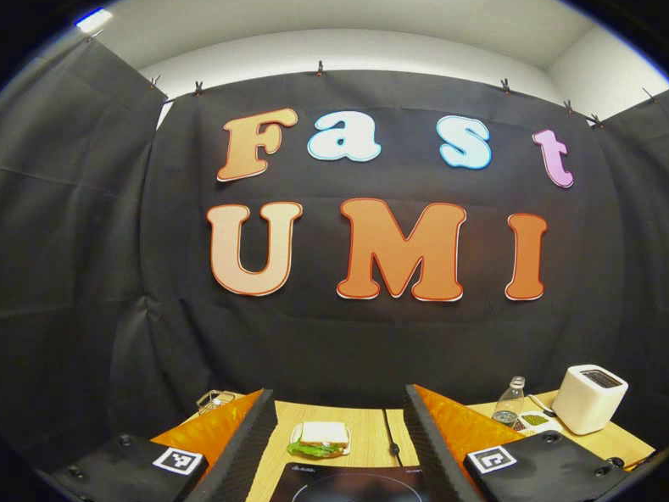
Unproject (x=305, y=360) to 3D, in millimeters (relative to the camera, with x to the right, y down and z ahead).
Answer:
(-85, 366, 735)

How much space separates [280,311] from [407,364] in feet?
1.340

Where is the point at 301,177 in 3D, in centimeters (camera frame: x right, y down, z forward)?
(-9.8, -25.2, 78.6)

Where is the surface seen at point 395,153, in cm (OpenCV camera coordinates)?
(18.3, -33.8, 75.7)

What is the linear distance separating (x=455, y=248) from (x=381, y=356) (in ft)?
1.323

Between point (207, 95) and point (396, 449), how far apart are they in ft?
4.961

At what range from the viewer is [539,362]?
0.607 m

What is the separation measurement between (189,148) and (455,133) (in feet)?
3.097

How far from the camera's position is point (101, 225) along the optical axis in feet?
1.945

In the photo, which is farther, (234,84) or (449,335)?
(234,84)

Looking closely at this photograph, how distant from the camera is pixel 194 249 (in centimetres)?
82.1

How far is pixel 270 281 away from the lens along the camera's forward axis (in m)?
0.765

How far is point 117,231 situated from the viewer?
668mm

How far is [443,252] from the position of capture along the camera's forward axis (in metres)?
0.697

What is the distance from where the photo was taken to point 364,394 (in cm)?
70.1

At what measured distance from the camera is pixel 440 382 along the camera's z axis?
0.671 m

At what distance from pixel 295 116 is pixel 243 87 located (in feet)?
1.120

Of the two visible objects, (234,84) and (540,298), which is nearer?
(540,298)

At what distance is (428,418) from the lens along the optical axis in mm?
92

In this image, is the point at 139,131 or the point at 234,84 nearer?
the point at 139,131

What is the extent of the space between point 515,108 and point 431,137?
466 mm
